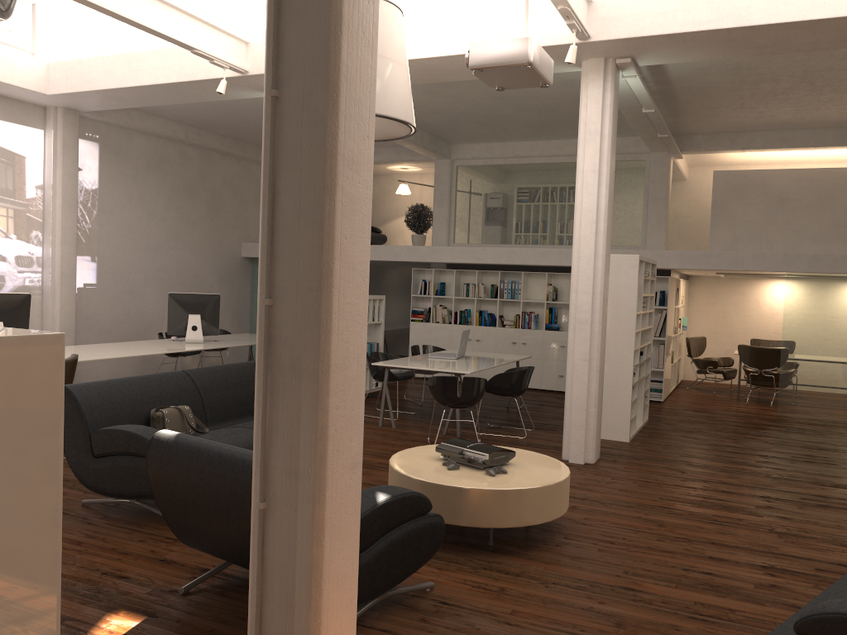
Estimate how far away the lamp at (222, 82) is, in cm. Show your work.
Endpoints: (226, 68), (217, 93)
True size ≈ 35.4 cm
Apparent size = √((226 − 217)² + (93 − 68)²) = 27 px
Focal length ≈ 730 px
Depth = focal length × true size ÷ apparent size = 730 × 35.4 ÷ 27 = 957.1 cm
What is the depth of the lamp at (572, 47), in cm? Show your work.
Endpoints: (575, 30), (566, 63)
True size ≈ 36.4 cm
Apparent size = √((575 − 566)² + (63 − 30)²) = 34 px
Depth = focal length × true size ÷ apparent size = 730 × 36.4 ÷ 34 = 781.5 cm
